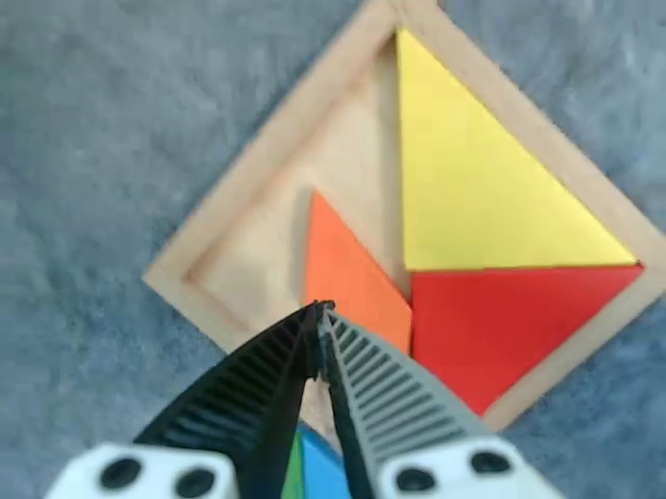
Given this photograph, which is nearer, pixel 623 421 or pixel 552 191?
pixel 552 191

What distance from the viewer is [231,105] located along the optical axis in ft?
0.485

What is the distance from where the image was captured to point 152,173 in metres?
0.154

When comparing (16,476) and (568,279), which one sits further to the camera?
(16,476)

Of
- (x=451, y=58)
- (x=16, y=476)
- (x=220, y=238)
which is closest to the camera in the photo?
(x=451, y=58)

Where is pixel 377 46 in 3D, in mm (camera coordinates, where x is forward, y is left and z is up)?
(135, -13, 59)

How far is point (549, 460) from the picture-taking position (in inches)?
6.55

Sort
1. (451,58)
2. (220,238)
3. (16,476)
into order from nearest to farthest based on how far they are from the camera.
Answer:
(451,58), (220,238), (16,476)

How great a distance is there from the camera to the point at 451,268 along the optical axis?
0.476 ft

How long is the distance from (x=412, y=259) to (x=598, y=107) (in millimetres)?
71

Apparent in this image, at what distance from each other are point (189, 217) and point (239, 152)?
28 mm

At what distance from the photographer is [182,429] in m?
0.086

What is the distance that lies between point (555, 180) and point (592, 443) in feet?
0.311

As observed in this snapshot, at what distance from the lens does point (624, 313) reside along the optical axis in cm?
14.5

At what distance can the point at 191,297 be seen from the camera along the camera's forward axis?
15.6 cm

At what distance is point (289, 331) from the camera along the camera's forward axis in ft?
0.387

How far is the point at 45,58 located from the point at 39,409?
0.410 feet

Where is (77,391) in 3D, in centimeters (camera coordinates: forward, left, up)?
(17.4, 9.4, -5.2)

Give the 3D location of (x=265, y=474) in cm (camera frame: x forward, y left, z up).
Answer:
(8.6, 1.2, -4.1)

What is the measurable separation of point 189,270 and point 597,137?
134 millimetres

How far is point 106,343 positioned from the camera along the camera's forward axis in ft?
0.554

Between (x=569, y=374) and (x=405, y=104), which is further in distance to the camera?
(x=569, y=374)

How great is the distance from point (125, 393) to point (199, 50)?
12.2 centimetres
